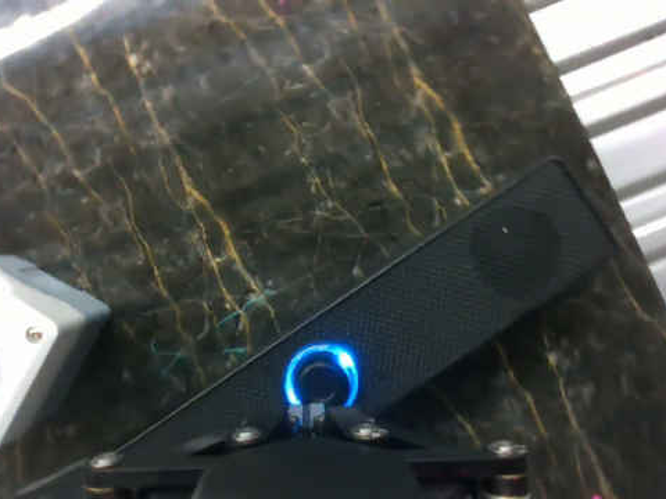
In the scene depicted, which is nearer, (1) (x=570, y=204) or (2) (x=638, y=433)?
(1) (x=570, y=204)

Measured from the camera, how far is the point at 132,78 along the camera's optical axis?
0.354 m

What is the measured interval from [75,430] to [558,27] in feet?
1.172

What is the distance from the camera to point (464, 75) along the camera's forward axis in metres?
0.355

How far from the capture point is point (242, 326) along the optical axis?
35.6 cm

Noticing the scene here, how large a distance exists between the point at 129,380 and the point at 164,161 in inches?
4.99

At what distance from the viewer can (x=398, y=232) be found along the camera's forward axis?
1.167 ft

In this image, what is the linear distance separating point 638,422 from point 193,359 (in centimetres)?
25.3

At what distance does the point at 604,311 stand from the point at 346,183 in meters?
0.161

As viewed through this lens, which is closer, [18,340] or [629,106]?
[18,340]

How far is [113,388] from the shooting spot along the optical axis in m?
0.357

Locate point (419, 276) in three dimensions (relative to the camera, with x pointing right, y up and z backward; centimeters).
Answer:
(4.1, -1.3, -30.1)

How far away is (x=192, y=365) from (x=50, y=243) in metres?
0.107

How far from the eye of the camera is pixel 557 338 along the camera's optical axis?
1.169 ft

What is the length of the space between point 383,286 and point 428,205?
7.5 cm

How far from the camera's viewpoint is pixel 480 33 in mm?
355

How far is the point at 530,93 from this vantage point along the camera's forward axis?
35.5cm

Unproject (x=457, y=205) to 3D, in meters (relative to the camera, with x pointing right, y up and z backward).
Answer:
(0.070, 0.025, -0.356)

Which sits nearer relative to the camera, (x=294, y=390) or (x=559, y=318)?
(x=294, y=390)

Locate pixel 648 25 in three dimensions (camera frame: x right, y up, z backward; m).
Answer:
(0.178, 0.126, -0.358)

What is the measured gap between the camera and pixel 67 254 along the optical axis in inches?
14.00
